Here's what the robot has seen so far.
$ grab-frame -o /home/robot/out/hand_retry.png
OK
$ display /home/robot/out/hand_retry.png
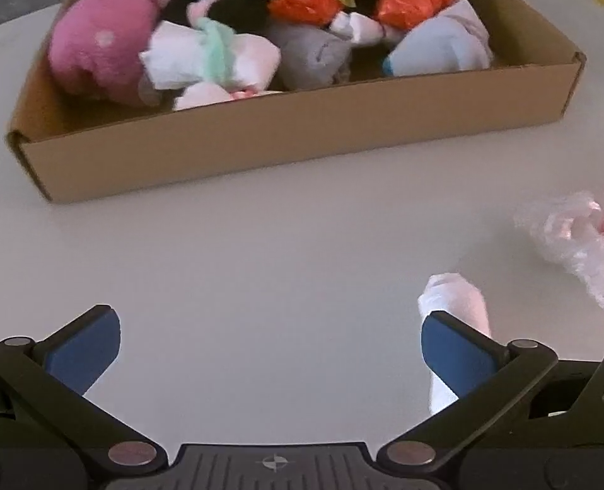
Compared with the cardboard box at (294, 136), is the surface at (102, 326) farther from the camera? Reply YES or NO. NO
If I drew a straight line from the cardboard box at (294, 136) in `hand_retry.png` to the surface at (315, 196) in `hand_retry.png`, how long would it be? roughly 1.3 inches
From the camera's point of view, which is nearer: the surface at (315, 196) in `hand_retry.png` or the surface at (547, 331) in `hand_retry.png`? the surface at (547, 331) in `hand_retry.png`
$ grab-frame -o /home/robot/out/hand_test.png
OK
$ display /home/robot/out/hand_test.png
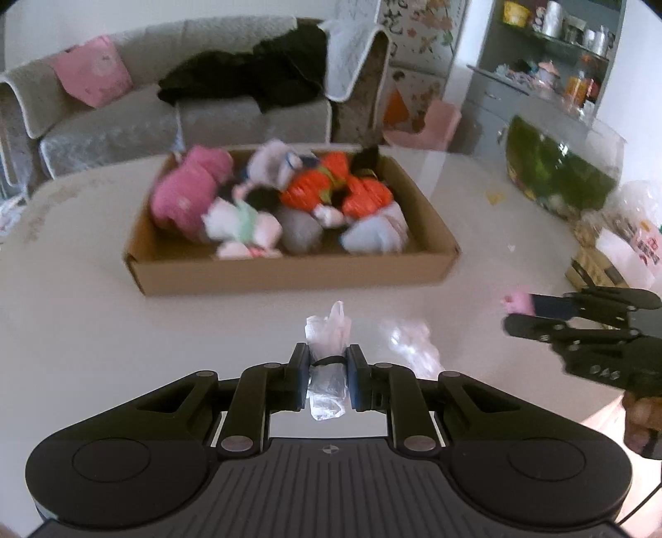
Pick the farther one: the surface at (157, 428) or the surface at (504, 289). the surface at (504, 289)
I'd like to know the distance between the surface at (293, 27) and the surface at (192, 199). roughly 61.4 inches
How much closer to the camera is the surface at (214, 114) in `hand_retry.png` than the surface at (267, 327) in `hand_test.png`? 2.2 inches
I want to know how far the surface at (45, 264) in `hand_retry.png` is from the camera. roughly 8.6 inches
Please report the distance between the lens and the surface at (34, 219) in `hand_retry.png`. roughly 9.3 inches
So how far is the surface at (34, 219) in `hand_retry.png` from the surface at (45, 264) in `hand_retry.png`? roughly 1.4 inches
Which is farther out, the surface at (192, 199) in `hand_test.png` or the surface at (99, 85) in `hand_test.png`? the surface at (99, 85) in `hand_test.png`
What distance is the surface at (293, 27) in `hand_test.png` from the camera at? roughly 47.4 inches
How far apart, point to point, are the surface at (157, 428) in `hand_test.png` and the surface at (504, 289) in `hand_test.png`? roughly 15.7 inches
